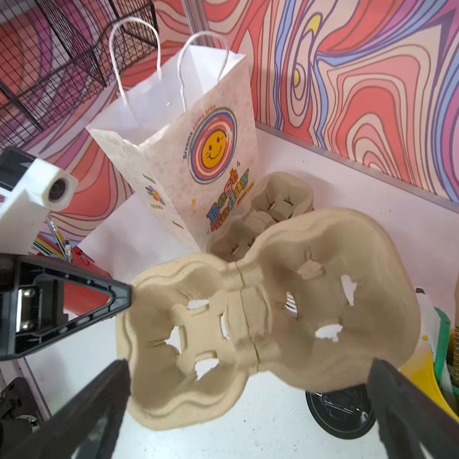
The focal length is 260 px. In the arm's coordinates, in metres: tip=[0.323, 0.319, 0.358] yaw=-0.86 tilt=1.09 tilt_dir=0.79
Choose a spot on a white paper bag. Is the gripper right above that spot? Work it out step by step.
White paper bag: pixel (182, 153)
Going straight down, the gripper lands at: (283, 413)
Gap right in the picture ≈ -0.112 m
Gap up in the picture ≈ 0.273 m
Picture right, in the arm's axes = (cos(yaw), sin(yaw)) = (cos(-0.86), sin(-0.86)) = (0.652, -0.758)
Picture up, in the arm's axes = (-sin(yaw), cos(yaw)) = (0.758, 0.652)
Move = gap right × picture right + gap up × picture up = -0.112 × (0.652, -0.758) + 0.273 × (0.758, 0.652) = (0.134, 0.263) m
New position = tip + move = (0.323, 0.319) + (0.134, 0.263) = (0.457, 0.582) m
Length of the move = √(0.134² + 0.263²) = 0.295 m
Lined up (within 0.02 m)? 0.295 ≥ 0.02, so no
